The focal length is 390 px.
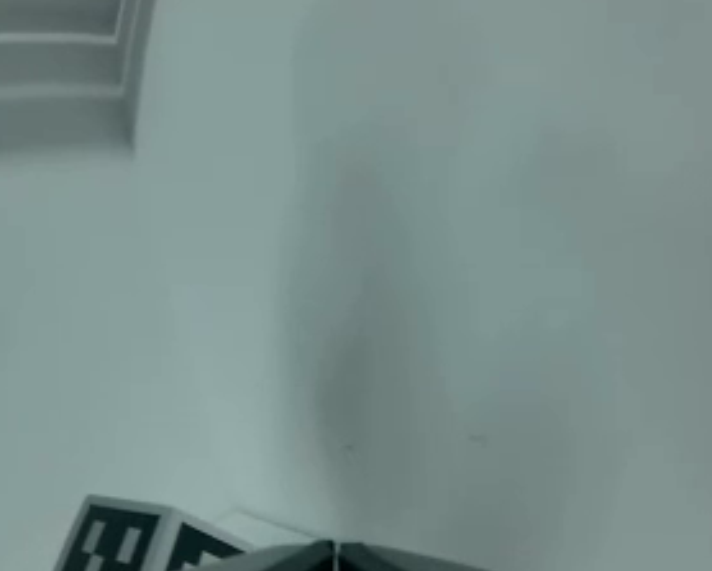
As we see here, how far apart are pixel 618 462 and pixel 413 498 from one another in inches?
8.49

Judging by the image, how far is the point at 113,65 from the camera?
0.832 metres

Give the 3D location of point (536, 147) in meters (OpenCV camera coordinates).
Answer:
(0.128, -0.102, 0.264)

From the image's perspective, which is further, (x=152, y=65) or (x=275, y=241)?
(x=152, y=65)

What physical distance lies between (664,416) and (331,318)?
321 millimetres

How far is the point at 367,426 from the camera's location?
1.339 ft

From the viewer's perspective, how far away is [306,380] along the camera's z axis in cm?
47.1

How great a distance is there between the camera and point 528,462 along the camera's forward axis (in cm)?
28.6

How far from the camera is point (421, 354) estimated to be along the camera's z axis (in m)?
0.352

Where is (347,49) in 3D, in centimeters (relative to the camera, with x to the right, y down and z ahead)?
(-0.7, -23.5, 36.5)

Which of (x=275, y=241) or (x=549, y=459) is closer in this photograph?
(x=549, y=459)

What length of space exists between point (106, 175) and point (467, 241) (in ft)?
2.579

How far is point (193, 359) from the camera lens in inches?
27.29

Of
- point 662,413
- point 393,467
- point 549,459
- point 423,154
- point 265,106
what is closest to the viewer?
point 662,413

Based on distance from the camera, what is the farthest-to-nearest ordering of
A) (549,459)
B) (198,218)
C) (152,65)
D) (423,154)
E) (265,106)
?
1. (152,65)
2. (198,218)
3. (265,106)
4. (423,154)
5. (549,459)

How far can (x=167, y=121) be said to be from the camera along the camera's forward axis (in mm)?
650

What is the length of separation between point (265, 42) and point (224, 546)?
0.521 m

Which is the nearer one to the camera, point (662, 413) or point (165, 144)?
point (662, 413)

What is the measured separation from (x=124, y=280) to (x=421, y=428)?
64.6cm

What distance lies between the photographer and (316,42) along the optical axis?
0.391m

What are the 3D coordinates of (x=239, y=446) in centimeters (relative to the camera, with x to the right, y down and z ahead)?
(-20.5, 27.9, 62.0)

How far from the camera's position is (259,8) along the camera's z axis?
1.463ft

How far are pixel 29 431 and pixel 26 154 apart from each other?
542mm
